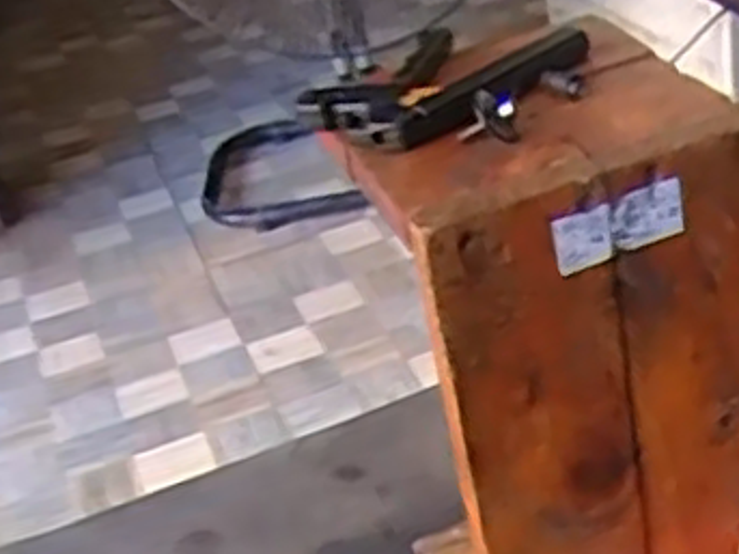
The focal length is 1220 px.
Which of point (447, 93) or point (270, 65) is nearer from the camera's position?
point (447, 93)

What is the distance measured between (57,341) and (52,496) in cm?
26.3

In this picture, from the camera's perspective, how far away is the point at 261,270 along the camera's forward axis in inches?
58.40

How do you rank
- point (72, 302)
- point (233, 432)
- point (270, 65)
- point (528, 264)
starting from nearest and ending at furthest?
point (528, 264)
point (233, 432)
point (72, 302)
point (270, 65)

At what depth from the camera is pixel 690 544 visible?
0.72 m

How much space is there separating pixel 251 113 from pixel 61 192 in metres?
0.30

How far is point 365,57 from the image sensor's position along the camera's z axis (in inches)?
66.82

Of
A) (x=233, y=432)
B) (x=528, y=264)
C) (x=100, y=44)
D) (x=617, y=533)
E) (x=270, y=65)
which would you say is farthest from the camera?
(x=100, y=44)

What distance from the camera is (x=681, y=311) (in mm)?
639

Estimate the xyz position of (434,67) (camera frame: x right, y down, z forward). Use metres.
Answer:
(0.039, -0.122, 0.722)

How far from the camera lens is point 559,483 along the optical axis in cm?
66.5

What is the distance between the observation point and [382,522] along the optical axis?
1024 mm

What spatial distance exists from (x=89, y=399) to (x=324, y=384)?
0.766ft

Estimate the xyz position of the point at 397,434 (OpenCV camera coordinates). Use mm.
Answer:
(26, 144, 1122)

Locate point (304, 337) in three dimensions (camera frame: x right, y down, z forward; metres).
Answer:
(-0.066, 0.065, 1.325)

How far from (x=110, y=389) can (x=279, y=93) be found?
2.500ft

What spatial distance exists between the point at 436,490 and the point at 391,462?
0.201 feet

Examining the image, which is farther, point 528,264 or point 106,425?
point 106,425

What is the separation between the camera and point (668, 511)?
27.59 inches

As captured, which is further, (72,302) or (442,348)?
(72,302)

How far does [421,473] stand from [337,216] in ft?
1.79

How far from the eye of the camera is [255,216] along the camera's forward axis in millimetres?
1568

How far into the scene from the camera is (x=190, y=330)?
1.36 meters
